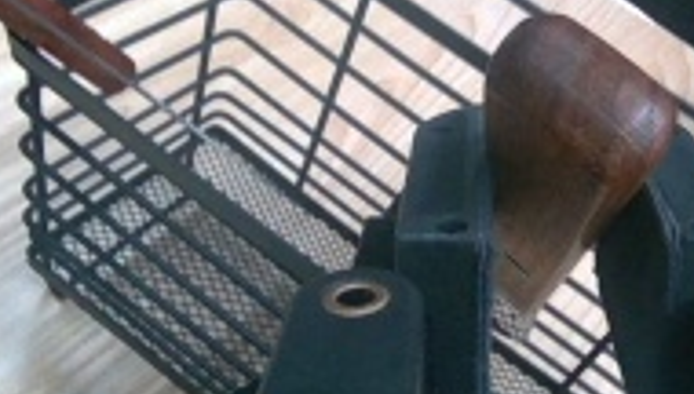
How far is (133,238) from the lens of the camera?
0.945 feet

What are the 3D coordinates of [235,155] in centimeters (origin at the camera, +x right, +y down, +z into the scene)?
(-4.3, -1.7, 32.7)

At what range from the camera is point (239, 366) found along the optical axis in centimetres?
26.0

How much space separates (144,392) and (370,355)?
0.216m

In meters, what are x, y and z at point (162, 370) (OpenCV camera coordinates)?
(-0.058, 0.055, 0.271)

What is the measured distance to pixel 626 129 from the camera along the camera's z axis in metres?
0.079

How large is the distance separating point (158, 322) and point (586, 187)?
21.0cm

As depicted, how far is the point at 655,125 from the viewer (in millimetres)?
80

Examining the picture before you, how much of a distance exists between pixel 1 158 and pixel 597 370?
232mm

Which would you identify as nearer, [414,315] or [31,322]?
[414,315]

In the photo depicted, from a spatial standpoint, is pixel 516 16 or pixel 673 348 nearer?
pixel 673 348

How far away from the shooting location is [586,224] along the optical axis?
0.088m

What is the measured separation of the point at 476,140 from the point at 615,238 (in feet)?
0.069

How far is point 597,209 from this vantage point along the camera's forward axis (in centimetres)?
8.5

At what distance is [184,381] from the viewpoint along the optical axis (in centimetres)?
26.9

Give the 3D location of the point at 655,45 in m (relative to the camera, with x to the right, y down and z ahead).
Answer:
(0.193, -0.095, 0.470)

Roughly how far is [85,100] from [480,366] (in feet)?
0.403

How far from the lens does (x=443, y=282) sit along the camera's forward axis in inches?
3.07

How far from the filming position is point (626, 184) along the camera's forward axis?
0.082m

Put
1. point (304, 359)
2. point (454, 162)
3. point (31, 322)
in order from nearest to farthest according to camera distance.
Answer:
point (304, 359)
point (454, 162)
point (31, 322)

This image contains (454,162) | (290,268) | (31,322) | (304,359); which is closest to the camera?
(304,359)

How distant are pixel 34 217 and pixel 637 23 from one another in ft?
1.232
